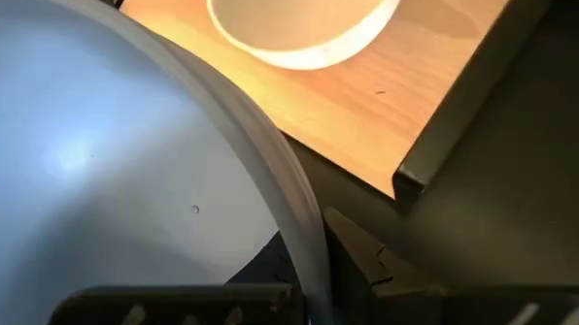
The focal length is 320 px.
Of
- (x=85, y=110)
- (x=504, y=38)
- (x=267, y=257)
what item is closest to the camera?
(x=267, y=257)

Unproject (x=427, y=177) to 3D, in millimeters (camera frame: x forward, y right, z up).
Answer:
(221, 97, -10)

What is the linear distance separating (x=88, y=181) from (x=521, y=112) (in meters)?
0.30

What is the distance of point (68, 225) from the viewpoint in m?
0.15

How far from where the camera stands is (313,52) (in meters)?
0.20

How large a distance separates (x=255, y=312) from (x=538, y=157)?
28.0 cm

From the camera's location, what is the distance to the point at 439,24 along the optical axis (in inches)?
9.56

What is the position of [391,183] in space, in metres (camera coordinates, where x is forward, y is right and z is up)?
(0.233, 0.075, -0.016)

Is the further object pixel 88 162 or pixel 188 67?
pixel 88 162

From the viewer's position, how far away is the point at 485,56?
8.60 inches

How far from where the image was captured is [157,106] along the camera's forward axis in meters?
0.12

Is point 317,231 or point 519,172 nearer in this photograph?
point 317,231

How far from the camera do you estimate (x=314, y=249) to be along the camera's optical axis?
2.89 inches

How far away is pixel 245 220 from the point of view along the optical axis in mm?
130

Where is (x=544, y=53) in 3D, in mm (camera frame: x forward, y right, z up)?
(250, 203, 87)

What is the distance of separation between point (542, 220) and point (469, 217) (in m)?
0.05

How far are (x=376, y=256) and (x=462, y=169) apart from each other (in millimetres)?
221

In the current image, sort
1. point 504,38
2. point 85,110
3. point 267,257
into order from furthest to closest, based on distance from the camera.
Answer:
point 504,38 > point 85,110 > point 267,257

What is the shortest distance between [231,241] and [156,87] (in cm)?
6.9

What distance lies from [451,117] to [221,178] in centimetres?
17.2

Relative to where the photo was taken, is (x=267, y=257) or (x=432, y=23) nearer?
(x=267, y=257)

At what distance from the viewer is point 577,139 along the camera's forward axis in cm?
23.1

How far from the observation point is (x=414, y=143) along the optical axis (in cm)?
22.2
